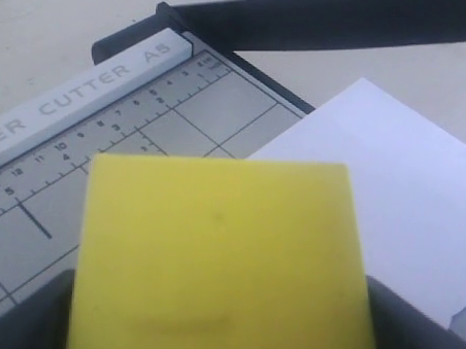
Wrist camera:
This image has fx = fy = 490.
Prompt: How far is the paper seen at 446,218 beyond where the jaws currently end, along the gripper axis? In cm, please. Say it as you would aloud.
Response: eight centimetres

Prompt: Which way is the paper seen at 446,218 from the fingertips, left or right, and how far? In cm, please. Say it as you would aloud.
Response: nine centimetres right

